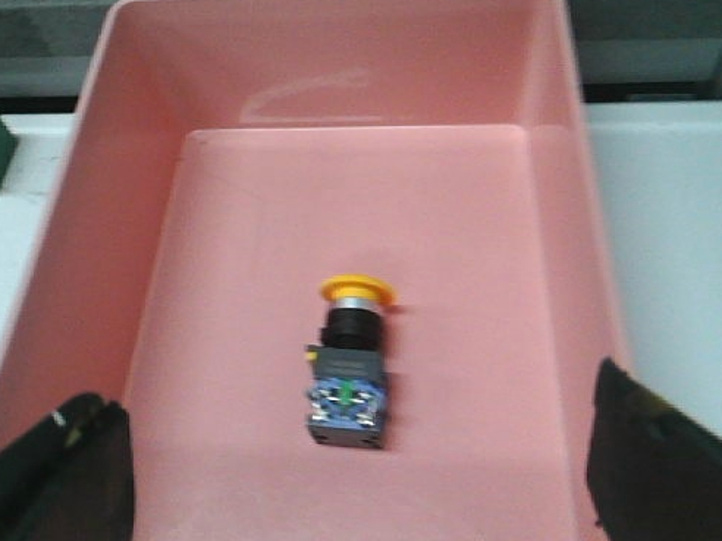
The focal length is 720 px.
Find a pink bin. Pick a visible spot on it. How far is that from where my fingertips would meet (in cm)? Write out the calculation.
Where the fingertips would meet: pixel (358, 440), depth ≈ 11.7 cm
Pink bin: pixel (275, 141), depth ≈ 45.7 cm
Forward = object depth - fingertip depth = 45.7 - 11.7 = 34.0 cm
Right of the fingertips ≈ -4.4 cm
Down from the fingertips ≈ -9.6 cm
Straight-line distance = √(forward² + right² + down²) = √(34.0² + (-4.4)² + (-9.6)²) = 35.6 cm
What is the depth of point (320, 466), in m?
0.343
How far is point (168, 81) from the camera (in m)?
0.428
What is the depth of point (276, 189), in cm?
43.6
